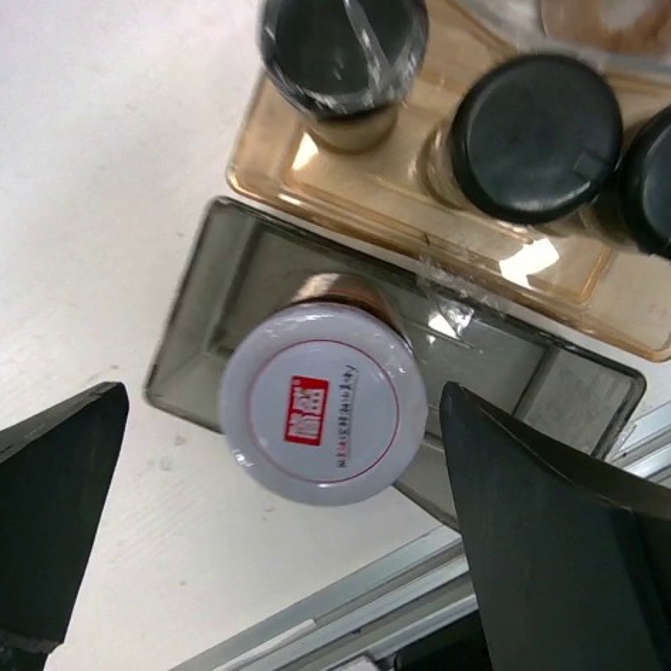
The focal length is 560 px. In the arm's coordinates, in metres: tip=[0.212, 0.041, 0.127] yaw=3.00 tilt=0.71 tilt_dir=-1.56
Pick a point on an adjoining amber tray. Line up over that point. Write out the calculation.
Adjoining amber tray: pixel (590, 294)
Where the gripper would land: (282, 400)
Offset right in the image ≈ 0.115 m
Offset up in the image ≈ 0.019 m
Image right, in the arm's axes = (cos(yaw), sin(yaw)) = (cos(3.00), sin(3.00)) = (-0.990, 0.141)
Image up, in the arm's axes = (-sin(yaw), cos(yaw)) = (-0.141, -0.990)
Move = offset right × image right + offset up × image up = 0.115 × (-0.990, 0.141) + 0.019 × (-0.141, -0.990) = (-0.117, -0.003) m
Goal = tip + move = (0.212, 0.041) + (-0.117, -0.003) = (0.095, 0.038) m
Distance to move = √((-0.117)² + (-0.003)²) = 0.117 m
Already lined up (within 0.02 m)? 0.117 ≥ 0.02, so no
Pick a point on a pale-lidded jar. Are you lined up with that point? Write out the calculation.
Pale-lidded jar: pixel (323, 400)
Where the gripper would land: (282, 400)
Offset right in the image ≈ 0.012 m
Offset up in the image ≈ 0.005 m
Image right, in the arm's axes = (cos(yaw), sin(yaw)) = (cos(3.00), sin(3.00)) = (-0.990, 0.141)
Image up, in the arm's axes = (-sin(yaw), cos(yaw)) = (-0.141, -0.990)
Move = offset right × image right + offset up × image up = 0.012 × (-0.990, 0.141) + 0.005 × (-0.141, -0.990) = (-0.013, -0.003) m
Goal = tip + move = (0.212, 0.041) + (-0.013, -0.003) = (0.199, 0.038) m
Distance to move = √((-0.013)² + (-0.003)²) = 0.013 m
Lined up (within 0.02 m)? 0.013 < 0.02, so yes
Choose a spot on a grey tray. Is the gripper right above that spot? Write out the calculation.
Grey tray: pixel (206, 294)
Where the gripper would land: (282, 400)
Offset right in the image ≈ -0.037 m
Offset up in the image ≈ 0.022 m
Image right, in the arm's axes = (cos(yaw), sin(yaw)) = (cos(3.00), sin(3.00)) = (-0.990, 0.141)
Image up, in the arm's axes = (-sin(yaw), cos(yaw)) = (-0.141, -0.990)
Move = offset right × image right + offset up × image up = -0.037 × (-0.990, 0.141) + 0.022 × (-0.141, -0.990) = (0.034, -0.027) m
Goal = tip + move = (0.212, 0.041) + (0.034, -0.027) = (0.246, 0.014) m
Distance to move = √(0.034² + (-0.027)²) = 0.043 m
Lined up (within 0.02 m)? 0.043 ≥ 0.02, so no
